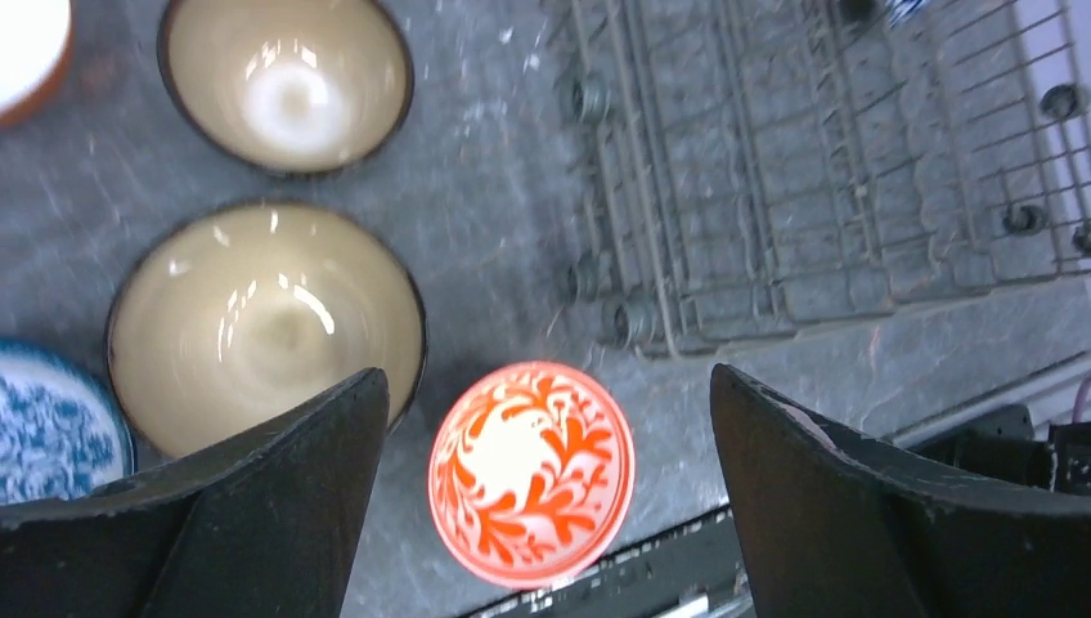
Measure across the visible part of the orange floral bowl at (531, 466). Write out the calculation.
Actual span ≈ 11.4 cm
Opposite edges: (495, 583), (567, 367)
Span in the image = √((567 − 495)² + (583 − 367)²) = 228 px
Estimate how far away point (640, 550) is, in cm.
37.0
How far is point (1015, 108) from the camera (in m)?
0.58
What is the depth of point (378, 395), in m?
0.14
